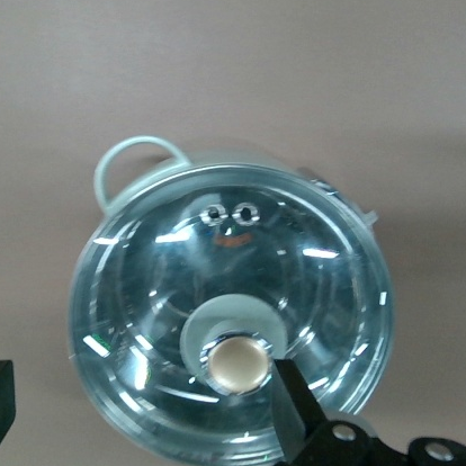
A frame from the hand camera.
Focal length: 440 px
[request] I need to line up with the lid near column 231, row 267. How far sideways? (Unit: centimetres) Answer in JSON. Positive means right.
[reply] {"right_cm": 6}
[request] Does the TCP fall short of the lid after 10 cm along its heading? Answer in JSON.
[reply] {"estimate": true}
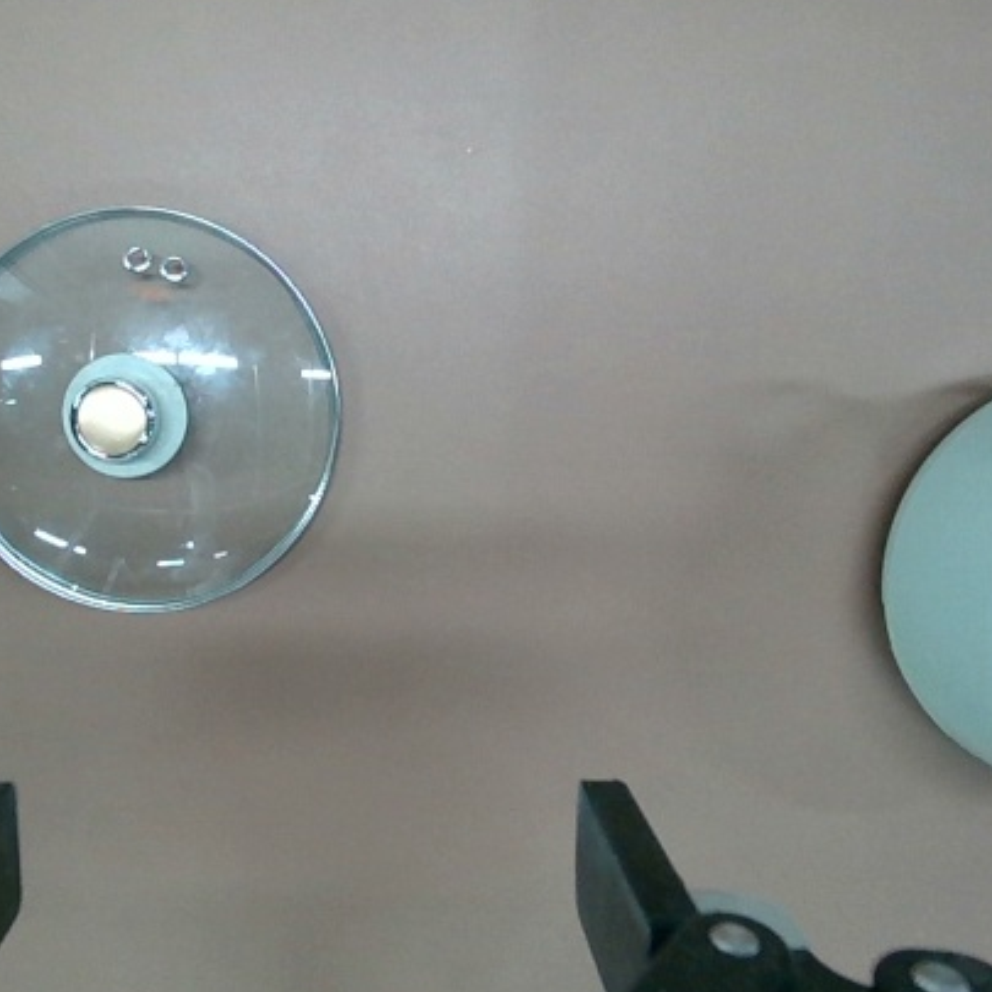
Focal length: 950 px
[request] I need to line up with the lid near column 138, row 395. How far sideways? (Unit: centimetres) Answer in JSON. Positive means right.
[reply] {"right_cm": -11}
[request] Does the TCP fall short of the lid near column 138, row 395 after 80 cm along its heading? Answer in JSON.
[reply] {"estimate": false}
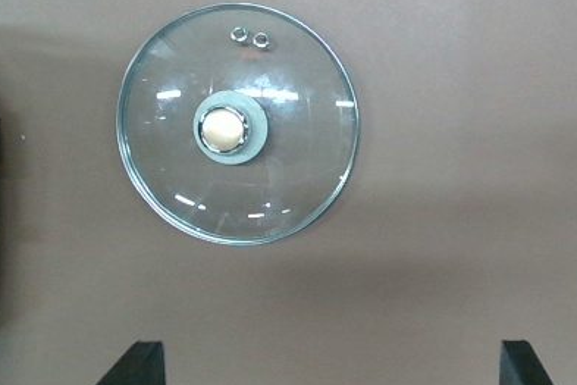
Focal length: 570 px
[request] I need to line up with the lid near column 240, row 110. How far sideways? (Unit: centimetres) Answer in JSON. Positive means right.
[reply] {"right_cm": -11}
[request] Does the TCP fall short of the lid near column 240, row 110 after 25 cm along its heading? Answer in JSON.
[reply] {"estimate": true}
